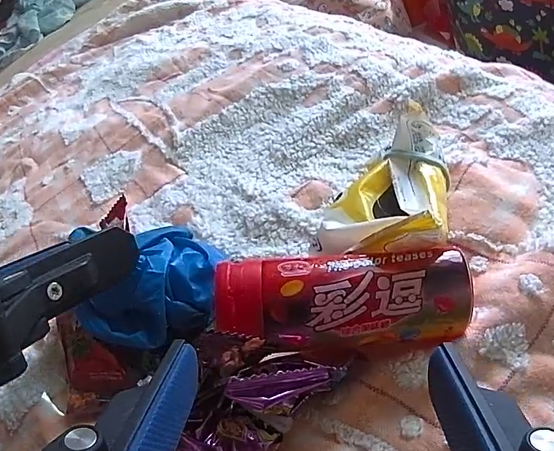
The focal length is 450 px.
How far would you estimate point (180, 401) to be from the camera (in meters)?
0.103

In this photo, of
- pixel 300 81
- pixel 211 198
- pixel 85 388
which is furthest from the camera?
pixel 300 81

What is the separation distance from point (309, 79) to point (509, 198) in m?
0.171

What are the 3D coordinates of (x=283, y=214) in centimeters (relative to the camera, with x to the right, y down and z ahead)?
(0.3, -0.6, 23.4)

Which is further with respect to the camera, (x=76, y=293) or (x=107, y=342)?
(x=107, y=342)

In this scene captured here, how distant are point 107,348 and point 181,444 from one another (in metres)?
0.054

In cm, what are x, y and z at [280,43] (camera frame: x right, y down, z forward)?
(0.1, -15.9, 37.0)

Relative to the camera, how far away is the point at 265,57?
14.11 inches

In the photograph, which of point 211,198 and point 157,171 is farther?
point 157,171

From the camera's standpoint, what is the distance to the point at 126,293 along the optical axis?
172mm

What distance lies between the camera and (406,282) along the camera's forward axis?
0.496 ft

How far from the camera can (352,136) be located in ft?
0.897

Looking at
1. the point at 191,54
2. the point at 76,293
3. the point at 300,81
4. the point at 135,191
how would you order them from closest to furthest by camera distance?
the point at 76,293
the point at 135,191
the point at 300,81
the point at 191,54

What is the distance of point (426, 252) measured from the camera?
0.514ft

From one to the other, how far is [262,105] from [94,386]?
0.708 ft

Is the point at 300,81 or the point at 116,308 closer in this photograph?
the point at 116,308

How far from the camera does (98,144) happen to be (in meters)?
0.350

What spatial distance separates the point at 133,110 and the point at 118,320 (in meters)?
0.249

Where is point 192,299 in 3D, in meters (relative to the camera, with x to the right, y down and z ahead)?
(-0.035, 0.030, 0.177)

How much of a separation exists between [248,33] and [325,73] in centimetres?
15.5

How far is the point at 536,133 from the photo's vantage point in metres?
0.227

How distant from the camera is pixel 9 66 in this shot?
3.098ft

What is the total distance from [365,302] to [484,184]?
10.3 cm
